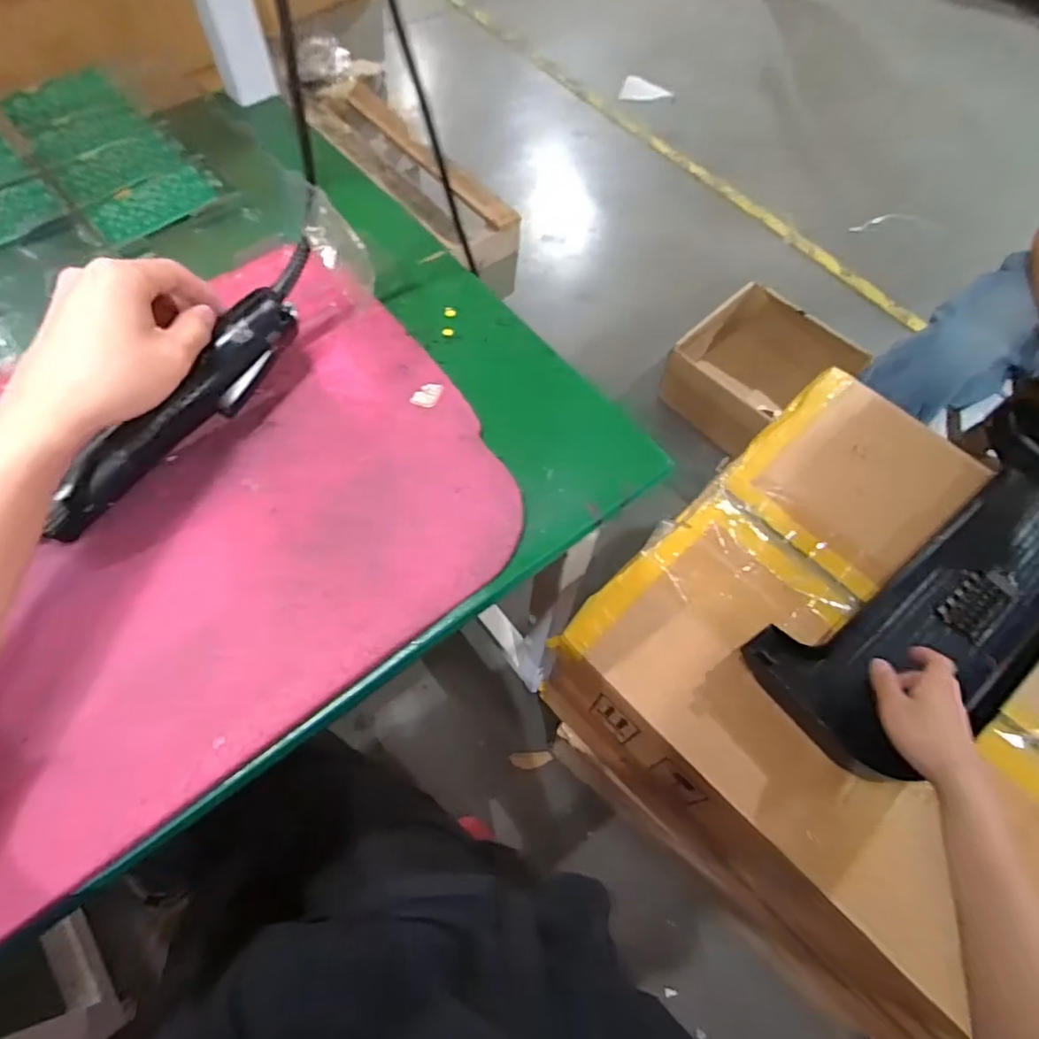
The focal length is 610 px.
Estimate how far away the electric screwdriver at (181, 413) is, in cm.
37.9
